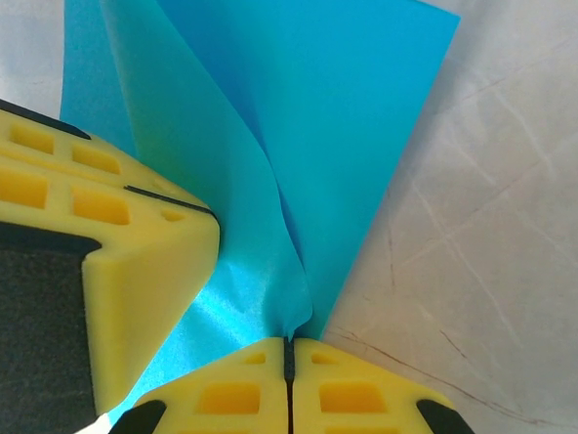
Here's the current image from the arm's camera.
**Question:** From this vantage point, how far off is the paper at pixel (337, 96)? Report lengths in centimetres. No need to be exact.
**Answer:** 7 centimetres

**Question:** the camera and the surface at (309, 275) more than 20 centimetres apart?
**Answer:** no

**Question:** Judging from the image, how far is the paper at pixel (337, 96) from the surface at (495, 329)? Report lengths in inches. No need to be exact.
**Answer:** 2 inches

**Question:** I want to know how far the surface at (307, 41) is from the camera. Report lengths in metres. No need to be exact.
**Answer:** 0.07 metres

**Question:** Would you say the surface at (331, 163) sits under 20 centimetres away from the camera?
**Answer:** yes

